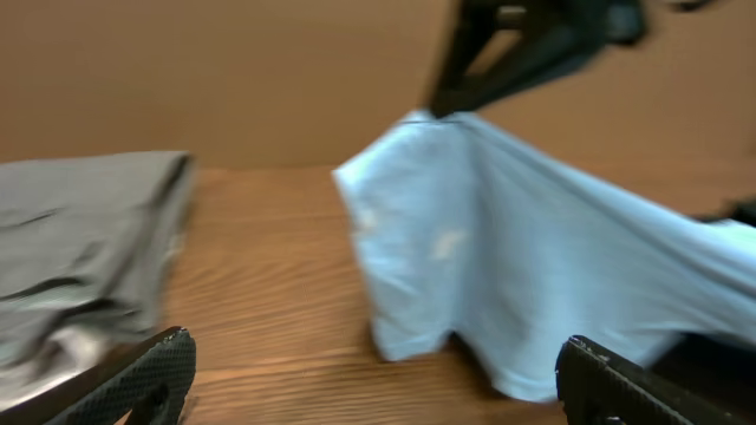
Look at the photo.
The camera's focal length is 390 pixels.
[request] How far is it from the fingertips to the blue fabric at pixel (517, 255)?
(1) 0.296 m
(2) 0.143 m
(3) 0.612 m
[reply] (2) 0.143 m
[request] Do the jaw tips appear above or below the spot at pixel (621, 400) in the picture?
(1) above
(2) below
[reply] (1) above
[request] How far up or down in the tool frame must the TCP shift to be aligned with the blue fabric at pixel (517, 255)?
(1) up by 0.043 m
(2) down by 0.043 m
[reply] (2) down by 0.043 m
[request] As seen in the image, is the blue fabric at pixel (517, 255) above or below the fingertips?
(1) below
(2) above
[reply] (2) above
